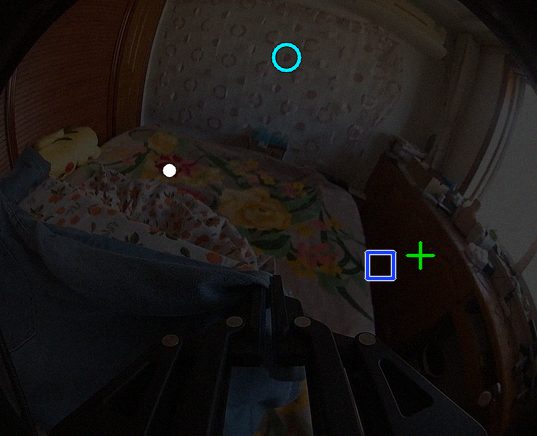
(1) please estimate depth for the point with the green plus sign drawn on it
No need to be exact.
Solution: 92 centimetres
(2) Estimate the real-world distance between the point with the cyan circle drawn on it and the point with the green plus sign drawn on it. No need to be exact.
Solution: 173 centimetres
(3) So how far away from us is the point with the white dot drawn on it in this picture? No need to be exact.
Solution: 84 centimetres
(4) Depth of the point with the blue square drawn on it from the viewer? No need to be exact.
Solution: 128 centimetres
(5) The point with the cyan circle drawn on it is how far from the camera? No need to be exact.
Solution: 125 centimetres
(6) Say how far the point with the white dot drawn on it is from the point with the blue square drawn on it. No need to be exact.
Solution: 141 centimetres
